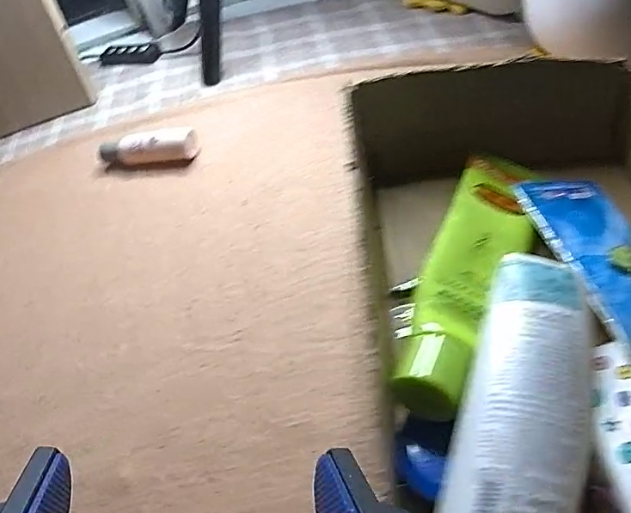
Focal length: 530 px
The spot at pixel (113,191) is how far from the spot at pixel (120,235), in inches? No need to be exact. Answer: 2 in
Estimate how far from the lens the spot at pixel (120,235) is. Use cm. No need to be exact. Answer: 31 cm
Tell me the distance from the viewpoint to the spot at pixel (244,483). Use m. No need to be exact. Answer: 0.21 m
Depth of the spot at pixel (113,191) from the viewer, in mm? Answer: 344 mm
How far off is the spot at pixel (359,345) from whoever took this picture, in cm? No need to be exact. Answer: 24 cm
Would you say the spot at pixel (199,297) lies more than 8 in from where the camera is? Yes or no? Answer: yes
